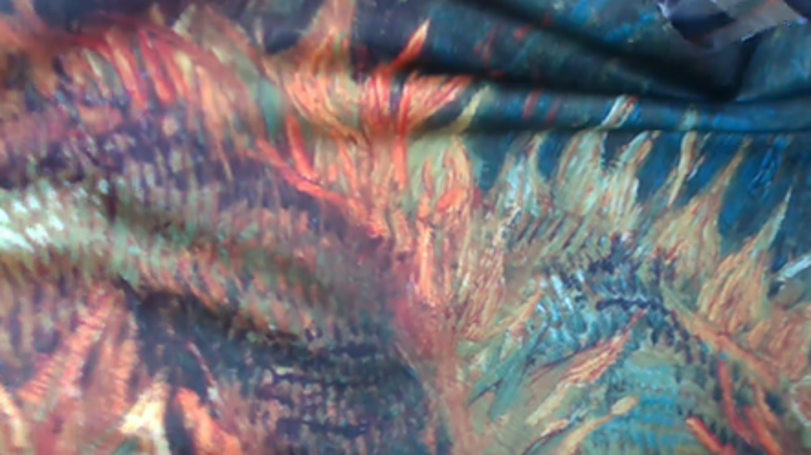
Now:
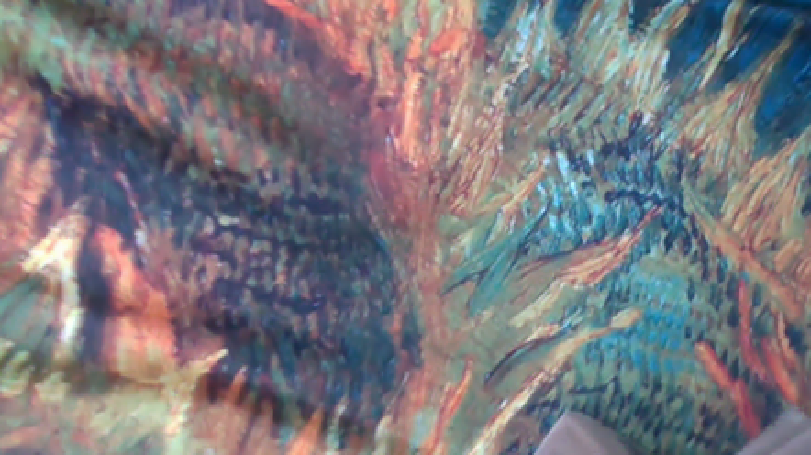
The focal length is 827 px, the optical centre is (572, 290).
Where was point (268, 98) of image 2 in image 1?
[307, 267]
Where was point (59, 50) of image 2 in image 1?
[135, 257]
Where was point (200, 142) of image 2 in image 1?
[255, 313]
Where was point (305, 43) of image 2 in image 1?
[333, 217]
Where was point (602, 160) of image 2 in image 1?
[591, 276]
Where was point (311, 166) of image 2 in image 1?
[347, 319]
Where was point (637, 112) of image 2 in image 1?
[616, 233]
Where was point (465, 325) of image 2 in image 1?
[488, 430]
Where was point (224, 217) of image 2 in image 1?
[280, 368]
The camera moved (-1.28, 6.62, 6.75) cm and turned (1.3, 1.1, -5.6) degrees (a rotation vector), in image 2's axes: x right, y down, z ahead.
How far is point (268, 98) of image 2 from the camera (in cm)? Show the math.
In image 1: (307, 267)
Lens distortion: small
Corrected for the turn = (307, 267) rotated by (-1.3, -1.1, 5.6) degrees = (292, 259)
Parallax in y = 259 - 98 = 161 px
Pixels from centre = 259 - 290 = -31 px
Depth = (focal length * move down - pixels from centre * move ahead) / parallax = (827 * 6.62 - (-31) * 6.75) / 161 = (5474.74 - (-209.25)) / 161 = 5683.99 / 161 = 35.3 cm
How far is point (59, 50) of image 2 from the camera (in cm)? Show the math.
In image 1: (135, 257)
Lens distortion: small
Corrected for the turn = (135, 257) rotated by (-1.3, -1.1, 5.6) degrees = (120, 232)
Parallax in y = 232 - 50 = 182 px
Pixels from centre = 232 - 290 = -58 px
Depth = (focal length * move down - pixels from centre * move ahead) / parallax = (827 * 6.62 - (-58) * 6.75) / 182 = (5474.74 - (-391.5)) / 182 = 5866.24 / 182 = 32.2 cm
